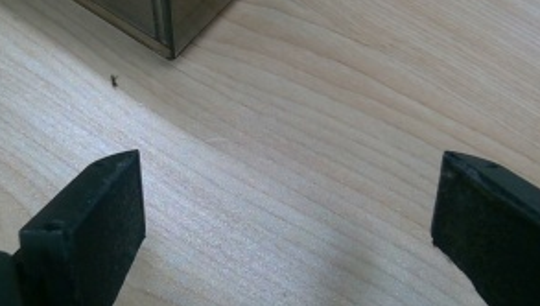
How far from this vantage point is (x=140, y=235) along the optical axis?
3.74 inches

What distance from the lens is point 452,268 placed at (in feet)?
0.426

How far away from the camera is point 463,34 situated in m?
0.172

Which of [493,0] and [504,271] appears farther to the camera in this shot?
[493,0]

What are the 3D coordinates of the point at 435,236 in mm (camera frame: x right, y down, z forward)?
(40, 20, 98)

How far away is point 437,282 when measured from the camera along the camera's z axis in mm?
127

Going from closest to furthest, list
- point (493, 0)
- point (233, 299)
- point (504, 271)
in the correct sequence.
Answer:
point (504, 271) → point (233, 299) → point (493, 0)

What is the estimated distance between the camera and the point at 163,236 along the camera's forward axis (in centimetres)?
12.0

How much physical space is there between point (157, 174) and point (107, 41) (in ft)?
0.184

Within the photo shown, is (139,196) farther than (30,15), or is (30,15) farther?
(30,15)

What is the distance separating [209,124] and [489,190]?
88 millimetres

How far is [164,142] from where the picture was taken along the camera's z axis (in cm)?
13.2

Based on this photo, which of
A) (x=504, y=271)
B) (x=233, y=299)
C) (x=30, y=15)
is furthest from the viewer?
(x=30, y=15)

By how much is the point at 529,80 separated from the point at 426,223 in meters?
0.083

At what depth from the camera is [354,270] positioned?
0.125 meters

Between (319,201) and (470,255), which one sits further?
(319,201)

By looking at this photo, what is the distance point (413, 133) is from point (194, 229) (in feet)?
0.280

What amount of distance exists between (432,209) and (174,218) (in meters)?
0.085

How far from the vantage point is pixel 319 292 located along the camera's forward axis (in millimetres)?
121

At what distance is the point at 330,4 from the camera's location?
16.8cm

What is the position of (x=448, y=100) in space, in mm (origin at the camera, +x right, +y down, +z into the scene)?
(69, -20, 157)

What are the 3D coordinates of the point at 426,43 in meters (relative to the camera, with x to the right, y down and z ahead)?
(0.064, -0.045, 0.167)

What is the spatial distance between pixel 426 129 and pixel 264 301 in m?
0.085
